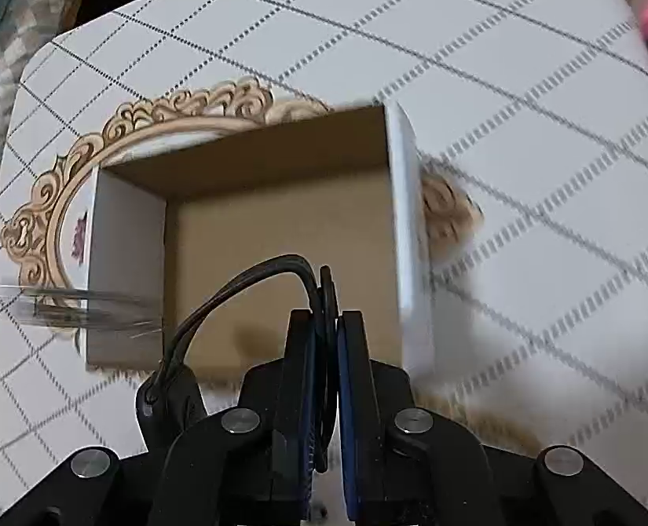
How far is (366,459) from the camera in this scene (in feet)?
0.255

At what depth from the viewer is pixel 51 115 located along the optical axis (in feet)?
1.299

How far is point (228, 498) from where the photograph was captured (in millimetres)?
71

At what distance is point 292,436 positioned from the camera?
0.081 metres

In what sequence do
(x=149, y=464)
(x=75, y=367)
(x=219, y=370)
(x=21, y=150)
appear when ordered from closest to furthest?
(x=149, y=464) → (x=219, y=370) → (x=75, y=367) → (x=21, y=150)

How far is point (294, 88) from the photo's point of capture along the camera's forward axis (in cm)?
30.6

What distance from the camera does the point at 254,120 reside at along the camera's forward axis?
0.312m

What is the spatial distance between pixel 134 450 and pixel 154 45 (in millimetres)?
320

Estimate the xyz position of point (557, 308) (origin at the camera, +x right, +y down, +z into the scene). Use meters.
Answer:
(0.121, 0.026, 0.232)

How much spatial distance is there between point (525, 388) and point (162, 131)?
0.298m

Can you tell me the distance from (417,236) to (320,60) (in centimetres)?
15.8

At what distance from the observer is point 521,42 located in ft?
0.844

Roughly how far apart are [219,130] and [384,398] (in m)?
0.271

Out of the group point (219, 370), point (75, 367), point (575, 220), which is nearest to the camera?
point (575, 220)

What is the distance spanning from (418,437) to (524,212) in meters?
0.198

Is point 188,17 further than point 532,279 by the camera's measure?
Yes

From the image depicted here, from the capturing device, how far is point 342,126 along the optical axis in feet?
0.743

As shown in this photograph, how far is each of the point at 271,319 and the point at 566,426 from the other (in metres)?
0.177

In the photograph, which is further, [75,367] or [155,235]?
[75,367]

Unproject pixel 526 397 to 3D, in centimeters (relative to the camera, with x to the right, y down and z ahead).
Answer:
(10.4, 7.2, 23.0)

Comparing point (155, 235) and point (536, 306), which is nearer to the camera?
point (536, 306)

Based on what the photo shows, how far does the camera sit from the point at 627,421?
208 millimetres

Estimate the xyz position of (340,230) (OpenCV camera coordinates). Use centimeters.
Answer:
(0.9, -1.9, 27.8)
